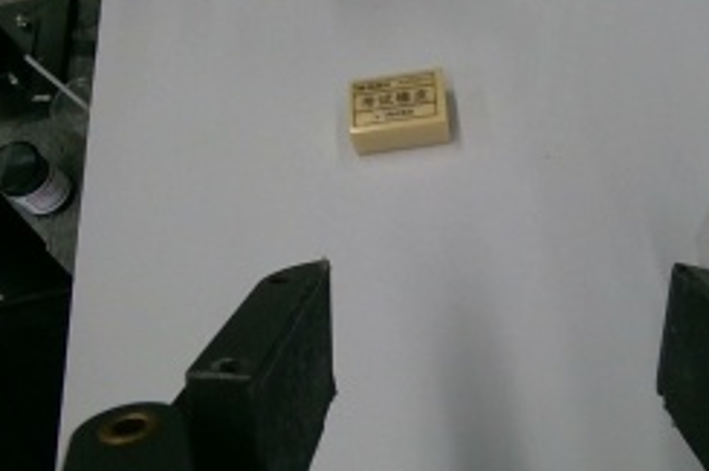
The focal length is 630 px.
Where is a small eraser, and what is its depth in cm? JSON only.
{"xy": [397, 102], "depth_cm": 20.5}
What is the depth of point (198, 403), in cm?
6.8
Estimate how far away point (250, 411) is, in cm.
6.8
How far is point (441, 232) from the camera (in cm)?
19.7
